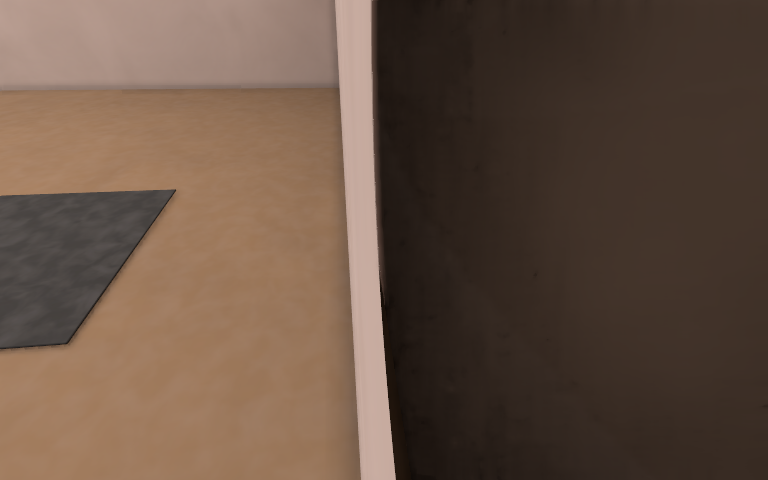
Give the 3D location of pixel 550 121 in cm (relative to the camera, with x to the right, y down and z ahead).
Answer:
(4.9, -3.5, 10.6)

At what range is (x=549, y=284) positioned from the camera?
0.111 meters

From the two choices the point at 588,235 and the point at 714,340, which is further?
the point at 588,235

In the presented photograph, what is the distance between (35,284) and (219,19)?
1436 millimetres

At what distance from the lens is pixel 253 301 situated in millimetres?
651

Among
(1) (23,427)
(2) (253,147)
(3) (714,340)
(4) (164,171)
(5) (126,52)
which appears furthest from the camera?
(5) (126,52)

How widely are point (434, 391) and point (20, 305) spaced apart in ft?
2.481

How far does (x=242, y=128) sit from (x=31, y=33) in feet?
3.739

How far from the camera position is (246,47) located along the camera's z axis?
1.691 meters

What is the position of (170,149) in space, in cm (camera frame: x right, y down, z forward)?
(-70.4, -29.8, 118.2)

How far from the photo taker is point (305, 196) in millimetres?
955

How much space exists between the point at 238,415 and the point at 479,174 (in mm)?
482

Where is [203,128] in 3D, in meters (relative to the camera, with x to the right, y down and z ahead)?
(-0.675, -0.417, 1.341)

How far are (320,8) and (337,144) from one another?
830 mm

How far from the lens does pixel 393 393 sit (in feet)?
1.689

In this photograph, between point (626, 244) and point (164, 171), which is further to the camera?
point (164, 171)

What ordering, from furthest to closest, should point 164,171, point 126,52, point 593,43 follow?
point 126,52 → point 164,171 → point 593,43

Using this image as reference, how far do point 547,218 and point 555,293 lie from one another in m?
0.023

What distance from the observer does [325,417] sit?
0.485m

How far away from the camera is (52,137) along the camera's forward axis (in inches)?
48.94

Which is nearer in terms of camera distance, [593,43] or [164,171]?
[593,43]

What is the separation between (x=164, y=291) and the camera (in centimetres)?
66.7

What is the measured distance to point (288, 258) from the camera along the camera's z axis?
75.0cm
